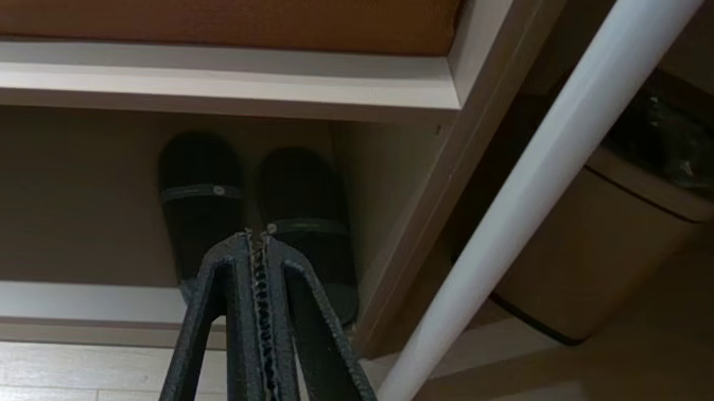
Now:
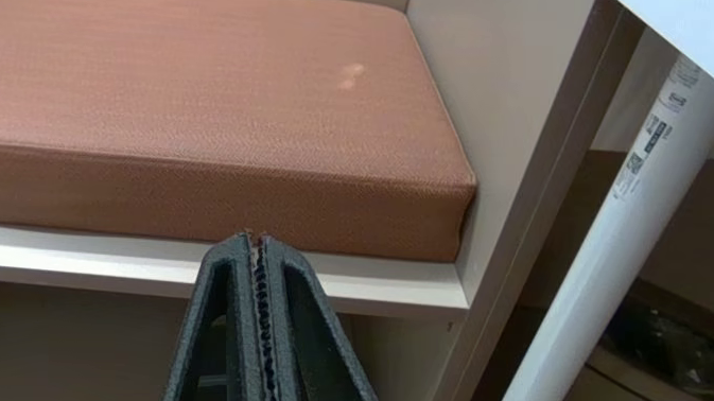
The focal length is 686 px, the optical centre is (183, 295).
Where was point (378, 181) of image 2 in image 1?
out of view
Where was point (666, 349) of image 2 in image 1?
[661, 141]
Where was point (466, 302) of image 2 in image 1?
[458, 102]
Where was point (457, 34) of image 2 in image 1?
out of view
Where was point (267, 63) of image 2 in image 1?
out of view
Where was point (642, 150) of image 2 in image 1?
out of view
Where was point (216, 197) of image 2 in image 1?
out of view
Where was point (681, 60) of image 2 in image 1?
out of view
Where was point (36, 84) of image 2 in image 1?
out of view
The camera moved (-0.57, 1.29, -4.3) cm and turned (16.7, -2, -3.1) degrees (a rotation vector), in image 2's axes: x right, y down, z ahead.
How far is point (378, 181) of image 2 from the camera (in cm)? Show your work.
In image 1: out of view, so can't triangulate
Depth ≈ 57.6 cm
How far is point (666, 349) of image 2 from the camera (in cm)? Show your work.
In image 1: (661, 141)
Lens distortion: too large to triangulate
Depth ≈ 71.6 cm
